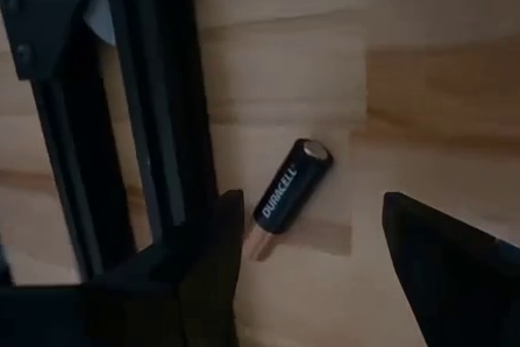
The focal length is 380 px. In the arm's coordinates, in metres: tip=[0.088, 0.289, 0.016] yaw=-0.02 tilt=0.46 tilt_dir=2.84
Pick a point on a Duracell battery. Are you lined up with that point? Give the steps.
Duracell battery: at (307, 162)
Going straight down, the gripper lands at: (332, 187)
Gap right in the image ~ -0.006 m
Gap up in the image ~ 0.010 m
Image right, in the arm's axes = (cos(yaw), sin(yaw)) = (cos(-0.02), sin(-0.02)) = (1.000, -0.020)
Image up, in the arm's axes = (-sin(yaw), cos(yaw)) = (0.020, 1.000)
Move = gap right * image right + gap up * image up = -0.006 * (1.000, -0.020) + 0.010 * (0.020, 1.000) = (-0.006, 0.010) m
Goal = tip + move = (0.088, 0.289) + (-0.006, 0.010) = (0.082, 0.299) m
Distance to move = sqrt((-0.006)**2 + 0.010**2) = 0.012 m
Lined up (within 0.02 m)? 0.012 < 0.02, so yes
